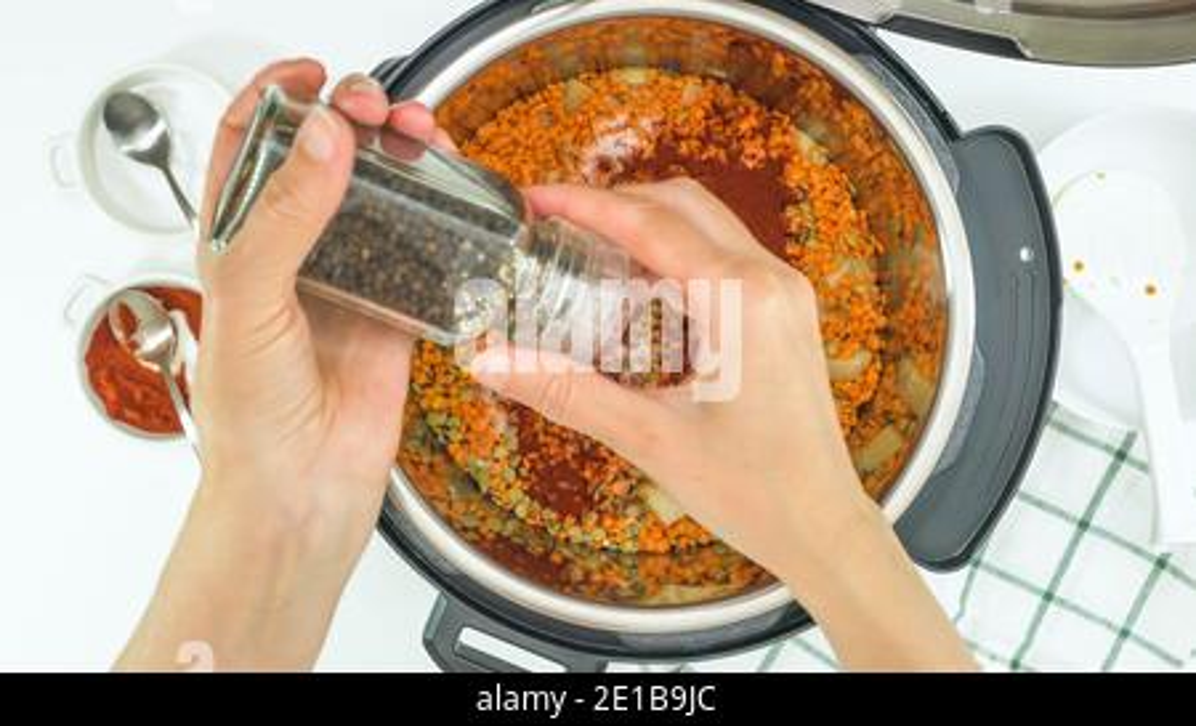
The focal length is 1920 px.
Find which of the red spice in bowl at pixel (x=136, y=378) and the glass pepper grinder at pixel (x=434, y=243) lies farther from the camera.

The red spice in bowl.

Find which of the metal spoon at pixel (x=152, y=347) and the surface at (x=737, y=280) lies farther from the camera.

The metal spoon at pixel (x=152, y=347).

The lentil soup at pixel (x=793, y=216) — depth, in millimeters?

792 mm.

